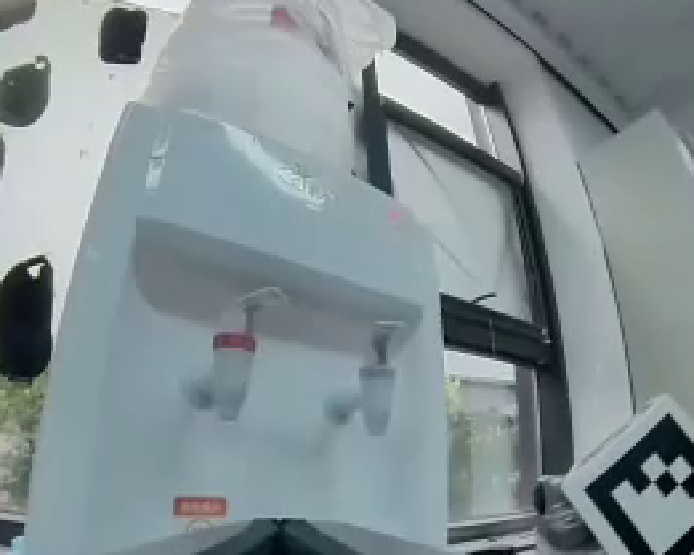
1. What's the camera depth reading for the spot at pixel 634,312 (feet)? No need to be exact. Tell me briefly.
I'd say 4 feet.
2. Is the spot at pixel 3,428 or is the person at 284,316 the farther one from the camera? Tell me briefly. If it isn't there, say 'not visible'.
not visible
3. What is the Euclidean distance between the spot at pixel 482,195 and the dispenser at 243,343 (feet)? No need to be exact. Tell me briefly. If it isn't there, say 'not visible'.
The distance is about 5 feet.
